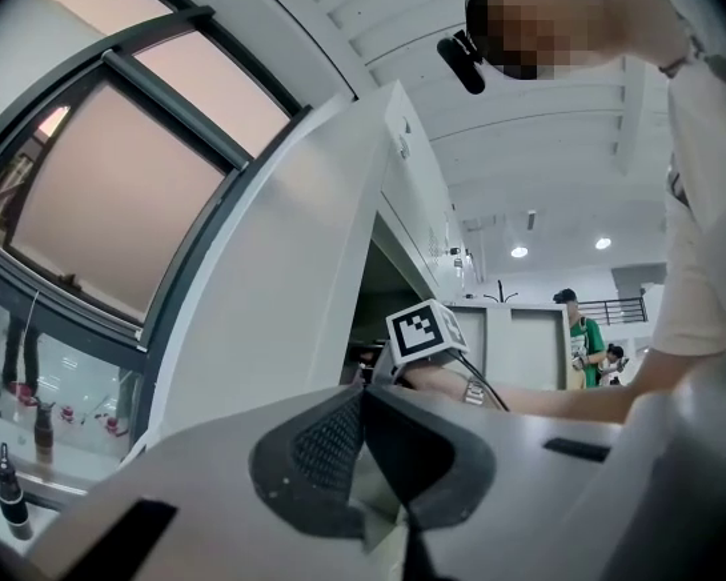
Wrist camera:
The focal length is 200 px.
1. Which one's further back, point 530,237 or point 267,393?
Point 530,237.
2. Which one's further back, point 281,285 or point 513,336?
Point 513,336.
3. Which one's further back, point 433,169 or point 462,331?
Point 433,169.
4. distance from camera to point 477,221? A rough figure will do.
Approximately 4526 mm.
